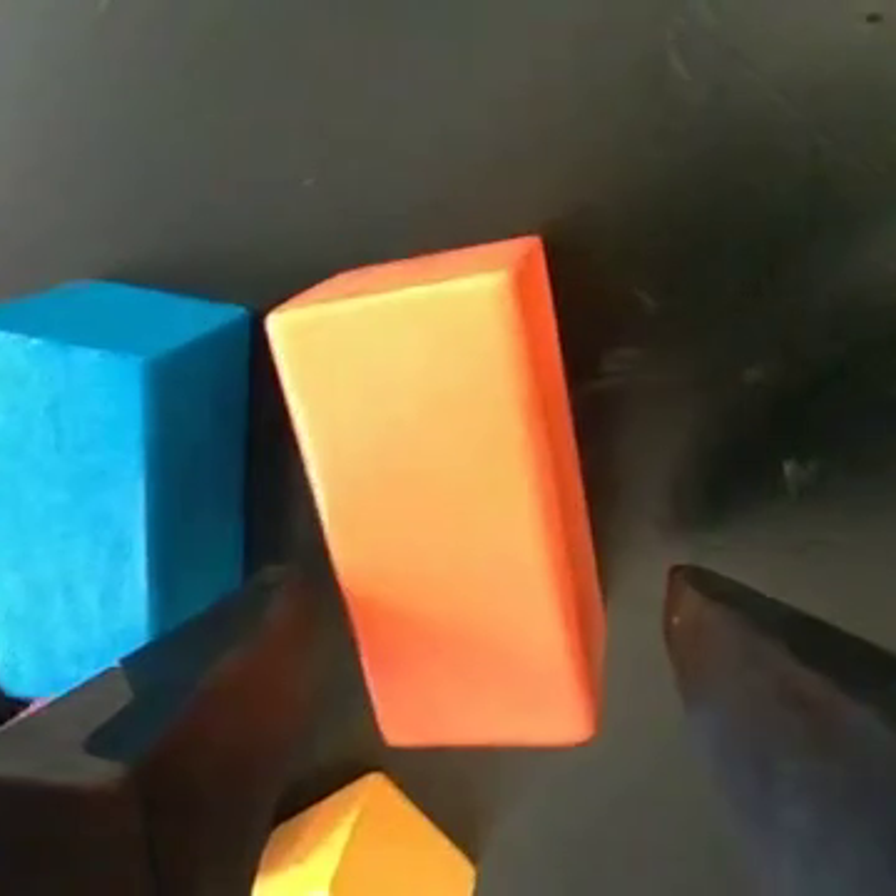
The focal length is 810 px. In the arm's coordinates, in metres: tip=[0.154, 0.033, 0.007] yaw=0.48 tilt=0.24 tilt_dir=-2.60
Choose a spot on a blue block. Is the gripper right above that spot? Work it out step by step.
Blue block: at (98, 474)
Spot straight below the gripper: (489, 596)
Offset right in the image ≈ -0.047 m
Offset up in the image ≈ 0.020 m
Image right, in the arm's axes = (cos(yaw), sin(yaw)) = (cos(0.48), sin(0.48)) = (0.887, 0.462)
Image up, in the arm's axes = (-sin(yaw), cos(yaw)) = (-0.462, 0.887)
Move = offset right * image right + offset up * image up = -0.047 * (0.887, 0.462) + 0.020 * (-0.462, 0.887) = (-0.051, -0.004) m
Goal = tip + move = (0.154, 0.033) + (-0.051, -0.004) = (0.103, 0.029) m
Distance to move = sqrt((-0.051)^2 + (-0.004)^2) = 0.051 m
Lined up (within 0.02 m)? 0.051 >= 0.02, so no
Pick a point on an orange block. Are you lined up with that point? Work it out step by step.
Orange block: at (446, 486)
Spot straight below the gripper: (489, 596)
Offset right in the image ≈ -0.002 m
Offset up in the image ≈ 0.024 m
Image right, in the arm's axes = (cos(yaw), sin(yaw)) = (cos(0.48), sin(0.48)) = (0.887, 0.462)
Image up, in the arm's axes = (-sin(yaw), cos(yaw)) = (-0.462, 0.887)
Move = offset right * image right + offset up * image up = -0.002 * (0.887, 0.462) + 0.024 * (-0.462, 0.887) = (-0.013, 0.020) m
Goal = tip + move = (0.154, 0.033) + (-0.013, 0.020) = (0.141, 0.053) m
Distance to move = sqrt((-0.013)^2 + 0.020^2) = 0.024 m
Lined up (within 0.02 m)? 0.024 >= 0.02, so no
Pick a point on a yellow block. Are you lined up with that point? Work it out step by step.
Yellow block: at (357, 844)
Spot straight below the gripper: (489, 596)
Offset right in the image ≈ -0.021 m
Offset up in the image ≈ -0.051 m
Image right, in the arm's axes = (cos(yaw), sin(yaw)) = (cos(0.48), sin(0.48)) = (0.887, 0.462)
Image up, in the arm's axes = (-sin(yaw), cos(yaw)) = (-0.462, 0.887)
Move = offset right * image right + offset up * image up = -0.021 * (0.887, 0.462) + (-0.051) * (-0.462, 0.887) = (0.005, -0.055) m
Goal = tip + move = (0.154, 0.033) + (0.005, -0.055) = (0.159, -0.022) m
Distance to move = sqrt(0.005^2 + (-0.055)^2) = 0.055 m
Lined up (within 0.02 m)? 0.055 >= 0.02, so no
